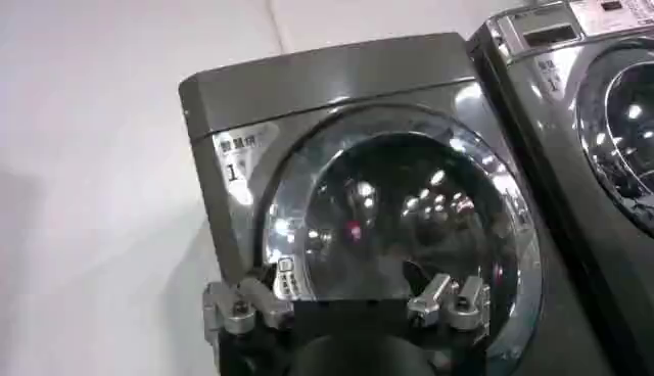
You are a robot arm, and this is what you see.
pixel (474,121) distance from the dryer door at pixel (399,226): 28.5 centimeters
nearer item, pixel (466,49) vs pixel (71,220): pixel (466,49)
the dryer door at pixel (399,226) depth from viewpoint: 66.8 centimeters
3D dist pixel (252,259) to pixel (71,220): 98.7 centimeters
pixel (456,153) camera depth: 65.1 centimeters
closer: pixel (252,259) or pixel (142,179): pixel (252,259)
